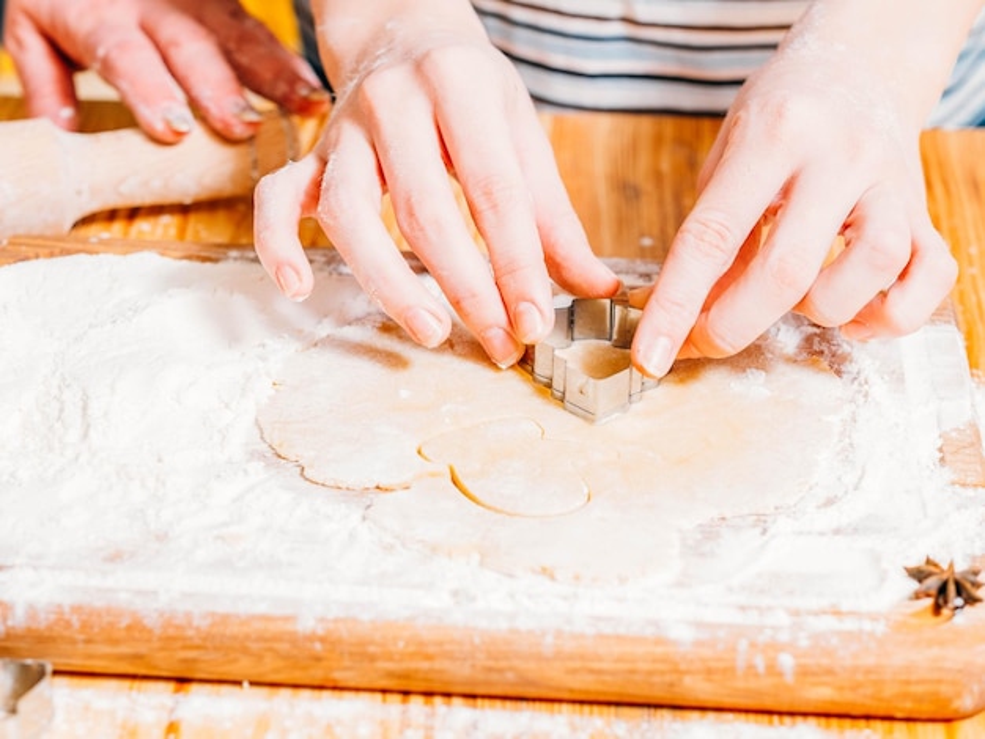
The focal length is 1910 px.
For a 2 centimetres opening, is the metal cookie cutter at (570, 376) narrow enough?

Nope.

